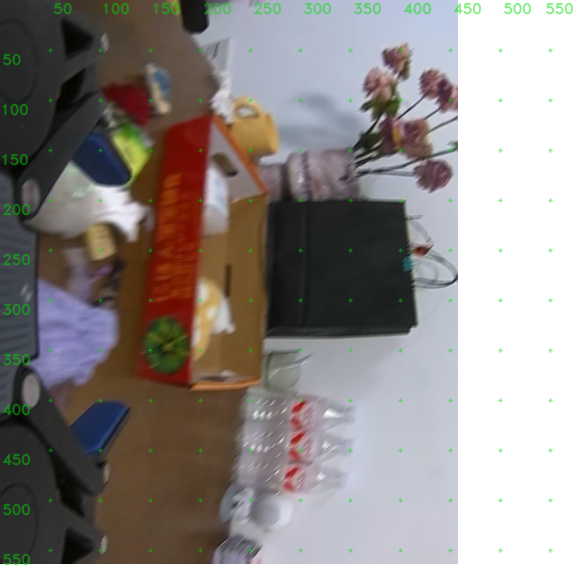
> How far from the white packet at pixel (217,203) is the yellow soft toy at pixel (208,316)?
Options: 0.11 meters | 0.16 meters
0.16 meters
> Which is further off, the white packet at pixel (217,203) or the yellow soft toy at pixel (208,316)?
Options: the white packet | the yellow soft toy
the white packet
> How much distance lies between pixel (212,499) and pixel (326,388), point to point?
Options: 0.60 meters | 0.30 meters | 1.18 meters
0.30 meters
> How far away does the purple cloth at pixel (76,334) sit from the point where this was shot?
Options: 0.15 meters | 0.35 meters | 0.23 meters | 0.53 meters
0.23 meters
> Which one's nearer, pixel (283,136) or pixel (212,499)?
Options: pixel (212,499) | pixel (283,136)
pixel (212,499)
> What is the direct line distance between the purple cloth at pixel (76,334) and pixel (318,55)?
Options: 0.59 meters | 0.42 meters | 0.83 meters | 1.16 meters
1.16 meters
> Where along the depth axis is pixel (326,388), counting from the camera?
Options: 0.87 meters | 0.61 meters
0.61 meters
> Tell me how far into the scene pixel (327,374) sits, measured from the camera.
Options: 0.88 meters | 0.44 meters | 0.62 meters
0.62 meters
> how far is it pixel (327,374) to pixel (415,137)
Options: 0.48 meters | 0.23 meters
0.48 meters
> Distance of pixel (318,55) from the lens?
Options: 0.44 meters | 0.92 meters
0.92 meters
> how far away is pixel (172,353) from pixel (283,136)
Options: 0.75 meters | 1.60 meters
0.75 meters
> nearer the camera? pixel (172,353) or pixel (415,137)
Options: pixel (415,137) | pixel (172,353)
pixel (172,353)
